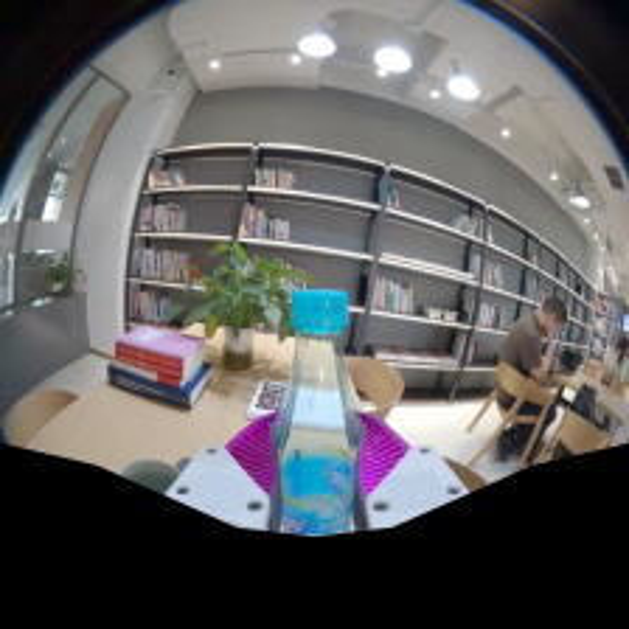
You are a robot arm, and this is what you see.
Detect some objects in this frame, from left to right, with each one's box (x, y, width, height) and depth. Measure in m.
- dark blue book: [107, 362, 104, 48]; 0.438 m
- black metal bookshelf: [124, 143, 474, 259]; 2.196 m
- green potted plant: [163, 241, 151, 130]; 0.568 m
- wooden chair: [345, 357, 59, 64]; 0.970 m
- wooden chair: [444, 458, 45, 33]; 0.331 m

